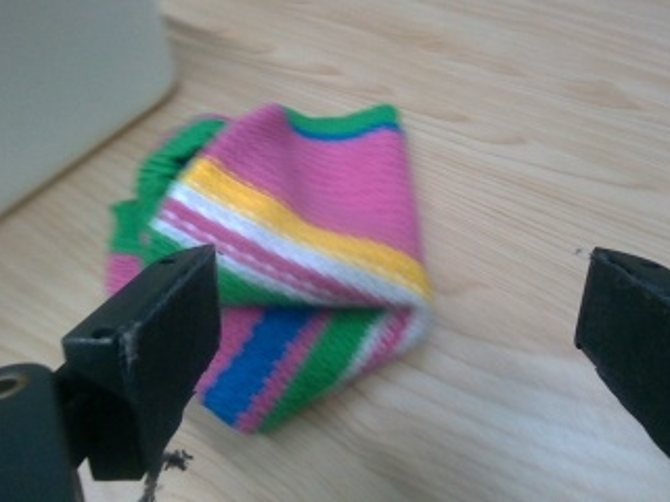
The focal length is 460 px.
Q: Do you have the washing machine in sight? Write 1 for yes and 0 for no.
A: 0
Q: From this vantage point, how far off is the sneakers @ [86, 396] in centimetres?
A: I don't see any sneakers in this image.
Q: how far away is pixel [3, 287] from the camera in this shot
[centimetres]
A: Roughly 19.4 centimeters.
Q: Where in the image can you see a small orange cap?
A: This image doesn't seem to have a small orange cap in it.
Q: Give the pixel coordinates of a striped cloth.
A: [310, 233]
